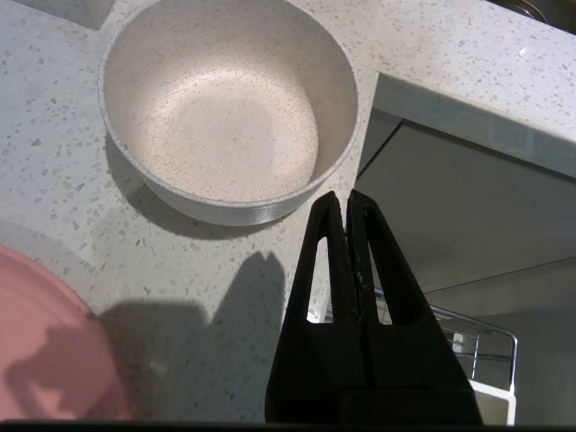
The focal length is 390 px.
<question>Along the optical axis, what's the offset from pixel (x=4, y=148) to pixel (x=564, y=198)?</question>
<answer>12.2 cm</answer>
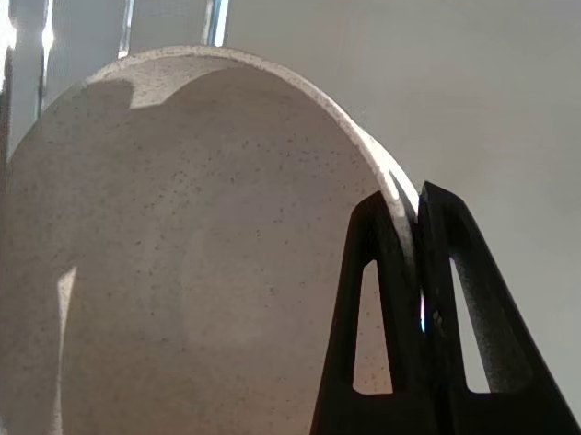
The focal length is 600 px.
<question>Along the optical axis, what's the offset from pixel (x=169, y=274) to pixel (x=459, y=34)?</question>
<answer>7.5 cm</answer>
